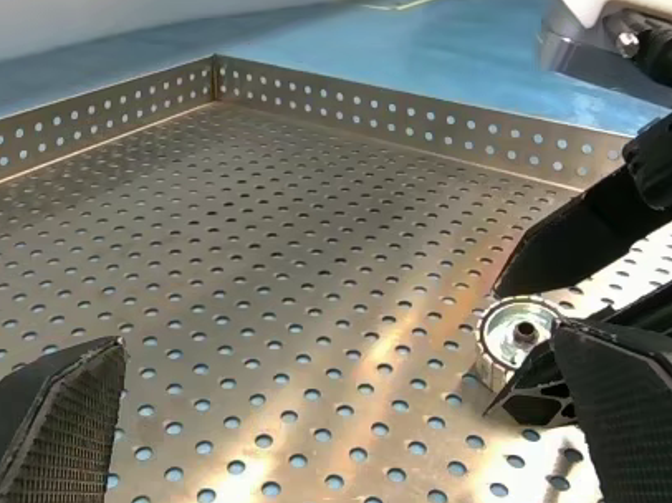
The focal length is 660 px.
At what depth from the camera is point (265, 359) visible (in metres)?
0.277

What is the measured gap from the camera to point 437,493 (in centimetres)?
22.5

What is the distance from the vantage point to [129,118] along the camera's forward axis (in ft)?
1.653

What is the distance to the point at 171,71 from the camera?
20.70 inches

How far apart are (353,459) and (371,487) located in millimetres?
15

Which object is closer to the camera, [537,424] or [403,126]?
[537,424]

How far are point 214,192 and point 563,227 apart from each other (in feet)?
0.766

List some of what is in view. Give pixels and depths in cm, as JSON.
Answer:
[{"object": "roller", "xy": [518, 331], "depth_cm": 25.2}]

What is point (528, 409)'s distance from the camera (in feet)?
0.805

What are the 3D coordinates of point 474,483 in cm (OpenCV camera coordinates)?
(4.7, 8.0, 22.8)

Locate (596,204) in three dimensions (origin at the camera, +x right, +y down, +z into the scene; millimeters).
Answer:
(90, -16, 234)

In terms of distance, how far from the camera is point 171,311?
0.304 metres

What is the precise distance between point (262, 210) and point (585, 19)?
24.8 cm

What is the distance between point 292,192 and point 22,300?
0.177 meters

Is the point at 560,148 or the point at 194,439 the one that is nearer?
the point at 194,439

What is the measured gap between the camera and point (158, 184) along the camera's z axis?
0.425 metres

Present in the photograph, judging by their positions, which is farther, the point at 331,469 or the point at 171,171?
the point at 171,171

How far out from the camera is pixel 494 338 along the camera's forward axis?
0.256 meters
